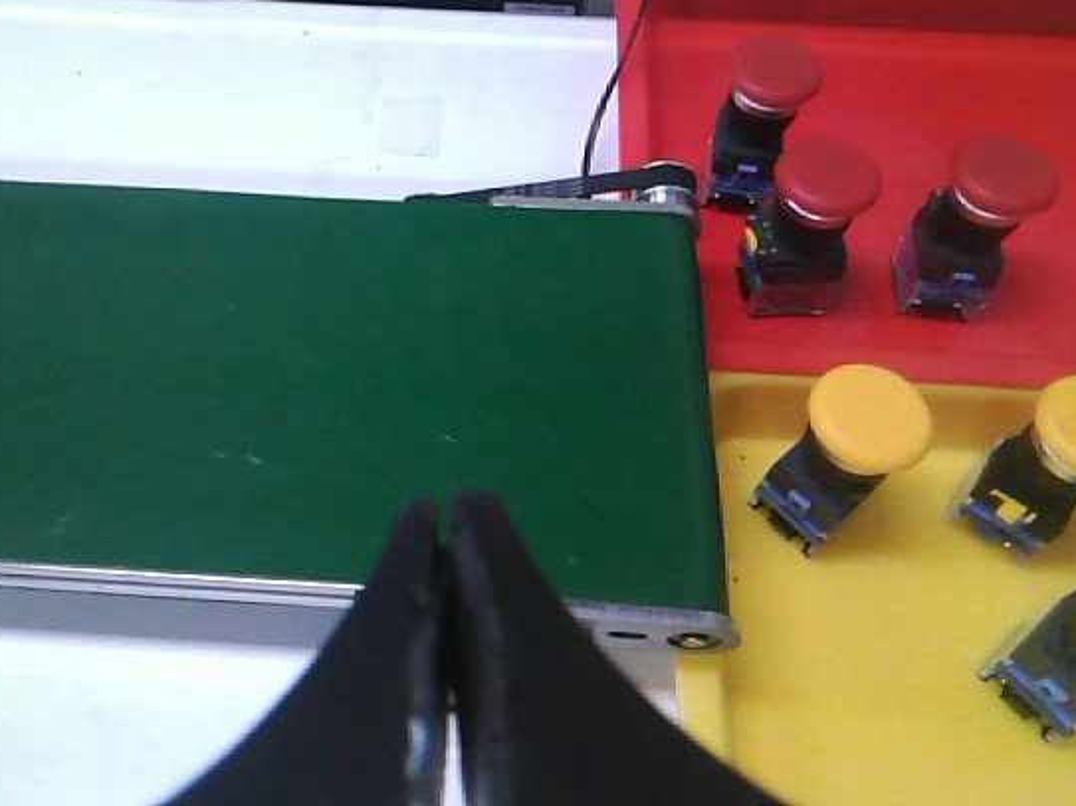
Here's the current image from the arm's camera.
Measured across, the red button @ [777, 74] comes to 1.4 inches.
